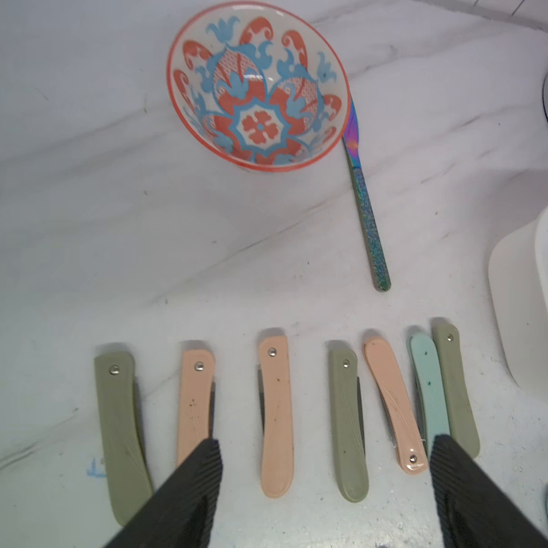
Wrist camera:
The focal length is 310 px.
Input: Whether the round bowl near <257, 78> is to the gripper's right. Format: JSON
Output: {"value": false}
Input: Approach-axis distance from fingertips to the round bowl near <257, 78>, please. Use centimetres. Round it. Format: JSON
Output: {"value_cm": 23}
